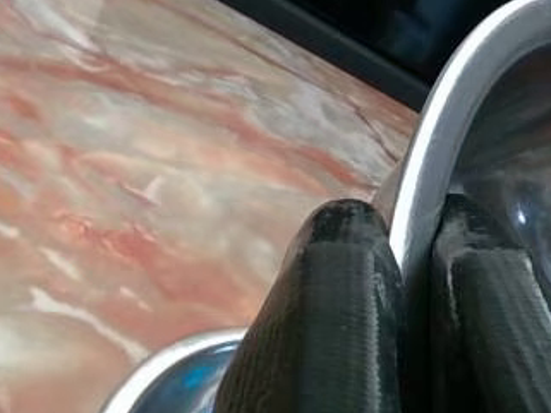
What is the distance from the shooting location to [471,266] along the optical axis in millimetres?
72

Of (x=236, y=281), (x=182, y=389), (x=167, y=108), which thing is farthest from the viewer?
(x=167, y=108)

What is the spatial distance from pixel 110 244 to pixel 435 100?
0.989 ft

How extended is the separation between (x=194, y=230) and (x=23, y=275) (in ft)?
0.39

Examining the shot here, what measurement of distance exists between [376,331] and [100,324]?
277 millimetres

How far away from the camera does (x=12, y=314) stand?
303 millimetres

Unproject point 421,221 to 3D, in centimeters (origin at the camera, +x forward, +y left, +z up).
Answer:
(8.6, -1.8, -0.2)

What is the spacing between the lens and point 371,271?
0.228ft

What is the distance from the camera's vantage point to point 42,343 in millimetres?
298

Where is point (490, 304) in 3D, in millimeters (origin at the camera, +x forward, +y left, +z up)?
(67, -21, -10)

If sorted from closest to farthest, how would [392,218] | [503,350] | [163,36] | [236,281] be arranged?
[503,350] < [392,218] < [236,281] < [163,36]

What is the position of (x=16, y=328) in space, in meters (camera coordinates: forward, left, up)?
(0.298, 0.104, -0.049)

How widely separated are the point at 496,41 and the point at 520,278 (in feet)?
0.16

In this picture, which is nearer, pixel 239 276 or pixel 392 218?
pixel 392 218

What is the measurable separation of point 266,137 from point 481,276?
1.745 feet

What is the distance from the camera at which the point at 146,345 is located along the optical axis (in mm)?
326

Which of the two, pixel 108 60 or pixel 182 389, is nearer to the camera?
pixel 182 389

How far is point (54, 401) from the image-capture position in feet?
0.91

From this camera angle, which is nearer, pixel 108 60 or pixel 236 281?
pixel 236 281

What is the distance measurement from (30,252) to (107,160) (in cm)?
11.4

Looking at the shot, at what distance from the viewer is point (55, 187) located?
1.282 feet

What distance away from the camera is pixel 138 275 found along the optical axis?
36.4cm

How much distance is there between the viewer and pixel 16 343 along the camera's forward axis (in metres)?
0.29
